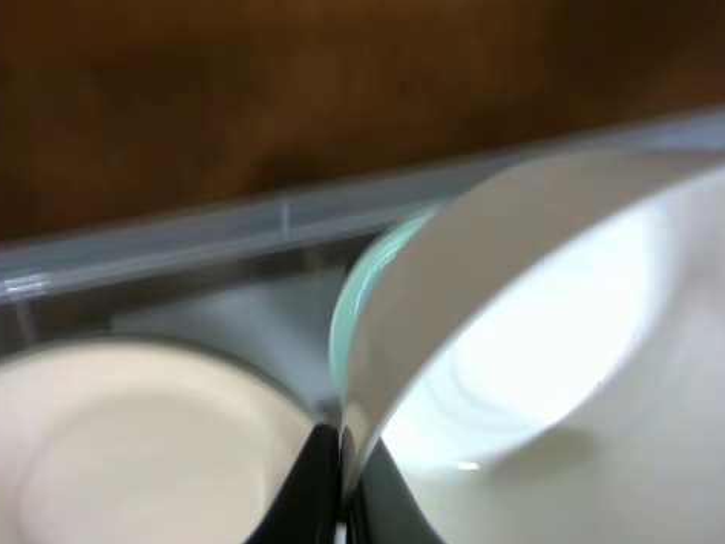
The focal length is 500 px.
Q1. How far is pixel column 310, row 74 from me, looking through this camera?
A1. About 25.2 centimetres from the camera.

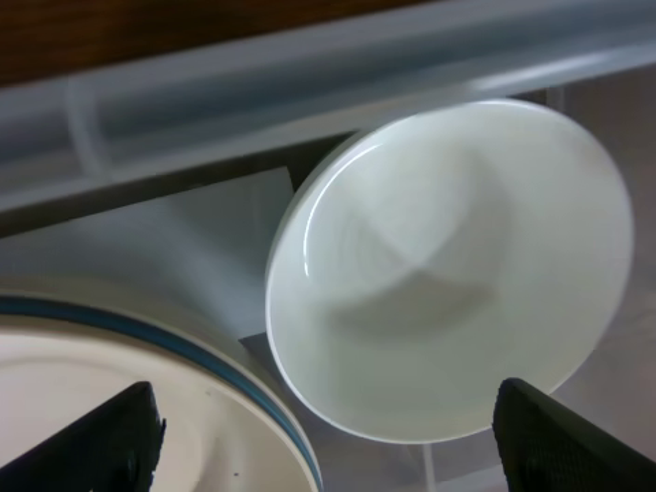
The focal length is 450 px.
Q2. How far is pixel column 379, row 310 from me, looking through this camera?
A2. About 18.2 centimetres from the camera.

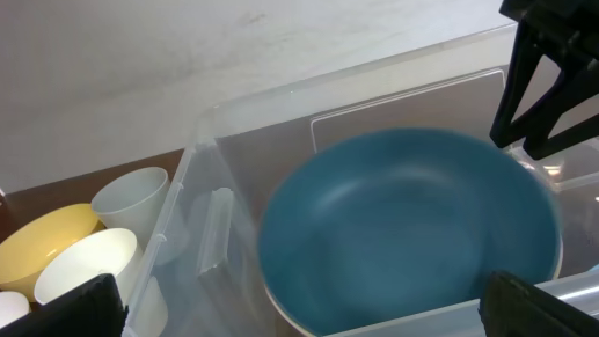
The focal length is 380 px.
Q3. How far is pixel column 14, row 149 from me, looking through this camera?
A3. About 63.5 centimetres from the camera.

